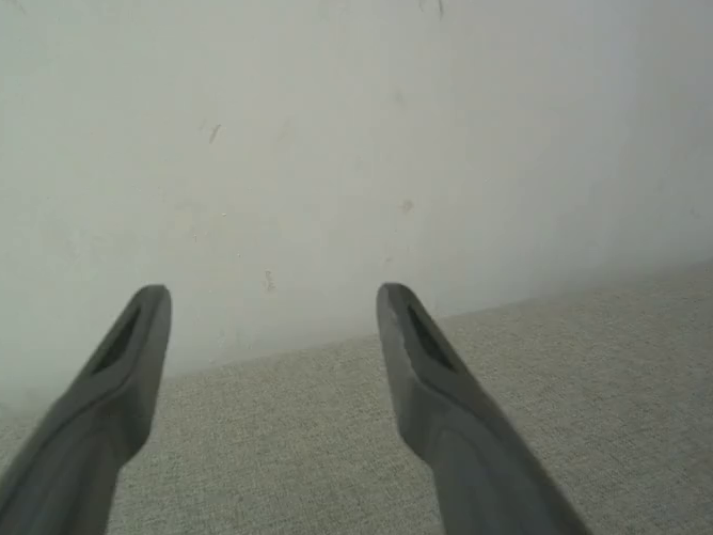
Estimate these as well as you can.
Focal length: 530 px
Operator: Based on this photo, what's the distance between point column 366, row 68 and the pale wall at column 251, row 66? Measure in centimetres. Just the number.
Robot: 9.1
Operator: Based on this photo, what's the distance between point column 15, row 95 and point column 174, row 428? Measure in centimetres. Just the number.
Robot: 24.1
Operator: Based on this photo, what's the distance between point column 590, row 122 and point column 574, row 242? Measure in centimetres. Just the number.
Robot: 12.3
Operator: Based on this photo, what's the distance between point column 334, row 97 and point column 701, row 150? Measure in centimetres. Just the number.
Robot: 41.3
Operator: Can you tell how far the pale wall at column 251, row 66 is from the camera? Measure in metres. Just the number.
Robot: 0.367
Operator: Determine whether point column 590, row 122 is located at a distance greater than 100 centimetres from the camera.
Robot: No
